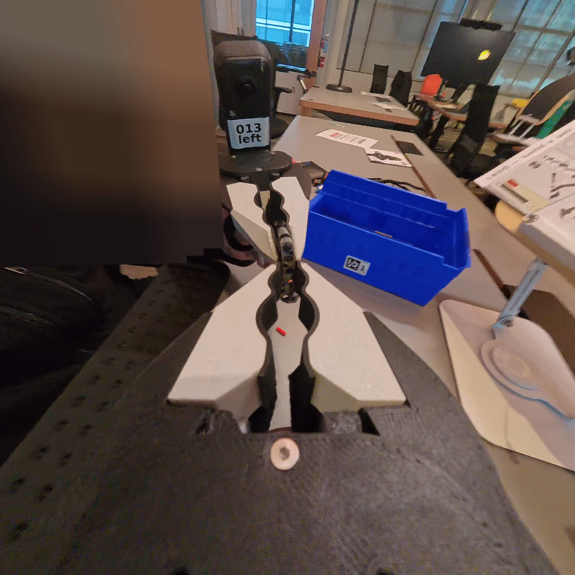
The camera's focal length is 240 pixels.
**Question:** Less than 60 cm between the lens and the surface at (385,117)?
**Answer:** nope

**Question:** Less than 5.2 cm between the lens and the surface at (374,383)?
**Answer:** nope

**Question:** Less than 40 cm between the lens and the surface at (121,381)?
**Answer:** yep

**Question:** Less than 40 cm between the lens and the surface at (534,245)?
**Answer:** yep

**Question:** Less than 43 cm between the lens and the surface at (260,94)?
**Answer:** yep

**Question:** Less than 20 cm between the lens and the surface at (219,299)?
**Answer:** nope

